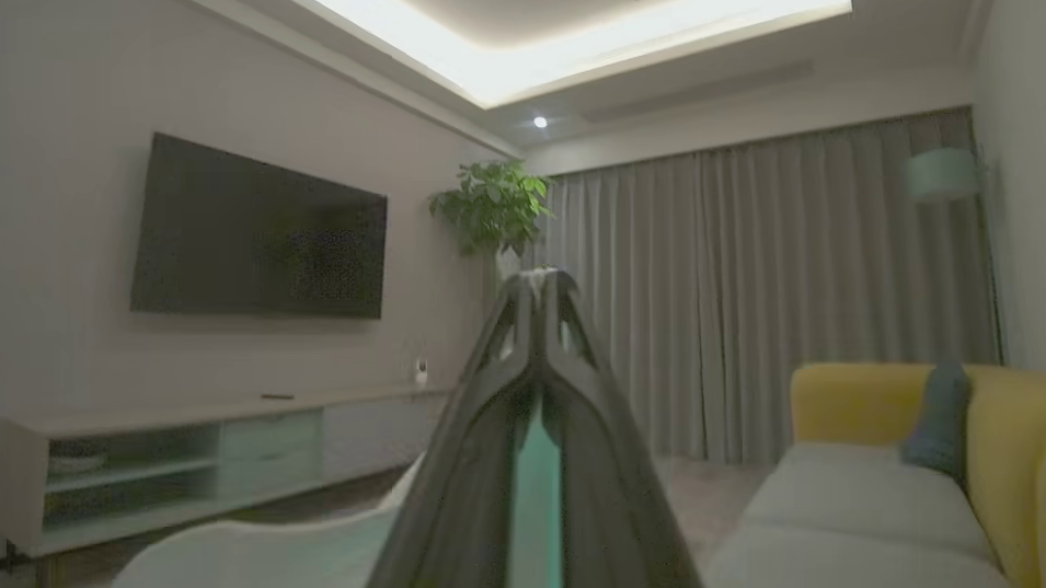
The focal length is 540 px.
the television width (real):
2.3 feet
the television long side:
3.8 feet
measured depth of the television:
7.9 feet
